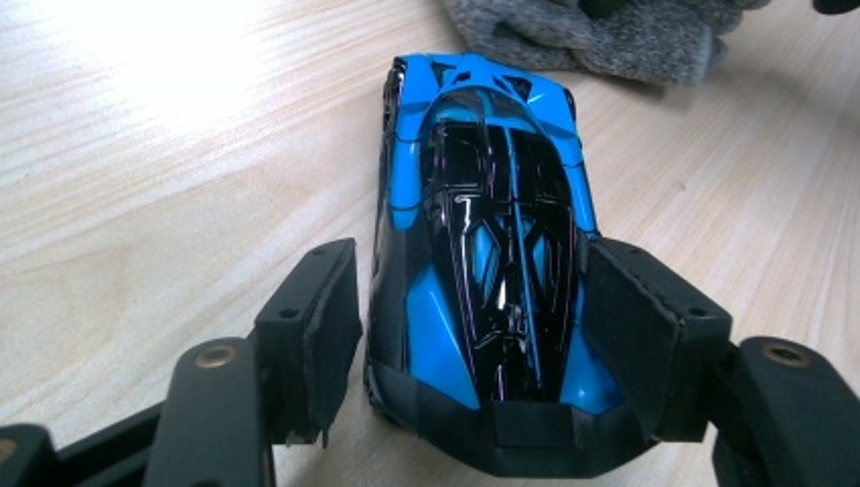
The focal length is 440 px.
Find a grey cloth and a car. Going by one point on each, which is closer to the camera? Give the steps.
Grey cloth: pixel (656, 45), depth ≈ 19.8 cm
Car: pixel (487, 376), depth ≈ 9.4 cm
Depths: 9.4 < 19.8
Closer: car
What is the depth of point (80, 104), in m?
0.15
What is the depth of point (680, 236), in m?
0.17
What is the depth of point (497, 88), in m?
0.15
